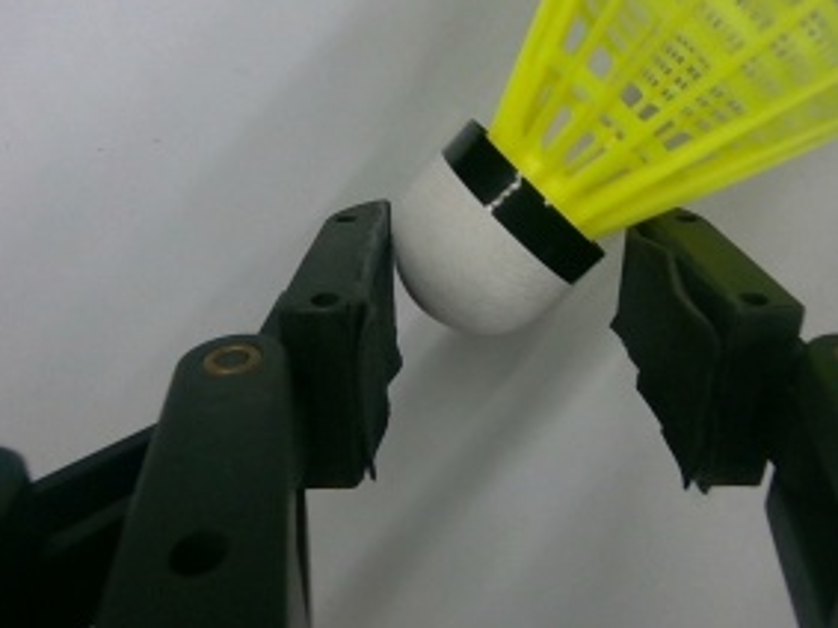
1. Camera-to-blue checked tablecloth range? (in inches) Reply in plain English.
I can't tell, because I don't see any blue checked tablecloth.
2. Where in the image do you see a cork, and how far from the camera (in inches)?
[466, 271], 3.2 inches
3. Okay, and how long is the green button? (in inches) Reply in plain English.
I can't tell, because I don't see any green button.
